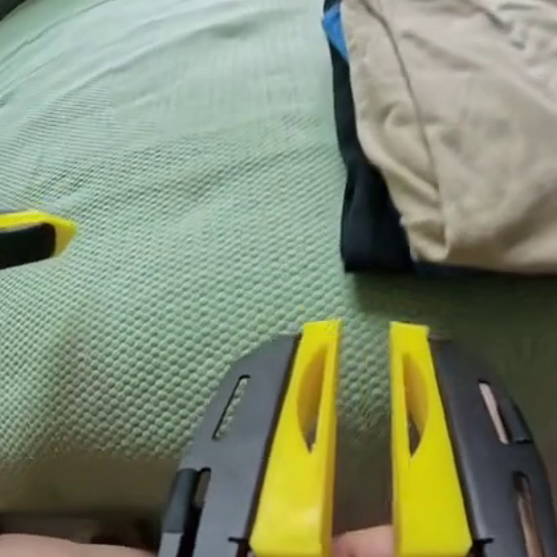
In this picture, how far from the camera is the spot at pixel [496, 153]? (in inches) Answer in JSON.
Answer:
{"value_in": 8.9}
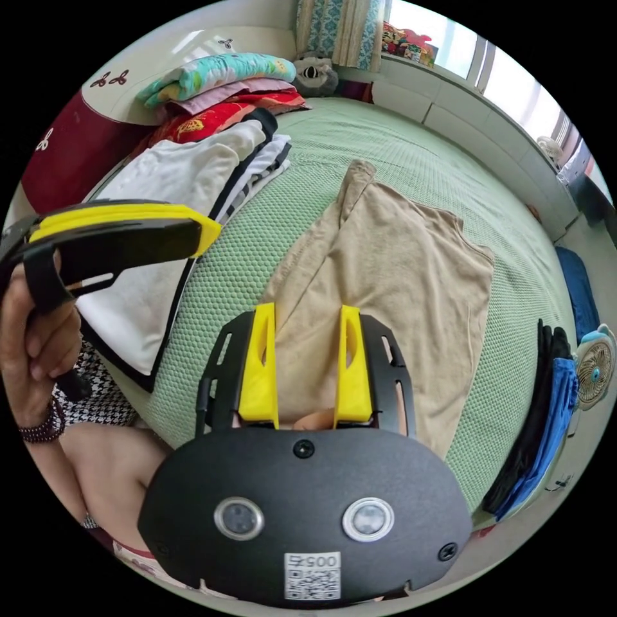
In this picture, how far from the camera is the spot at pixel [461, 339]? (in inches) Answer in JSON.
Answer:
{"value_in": 8.5}
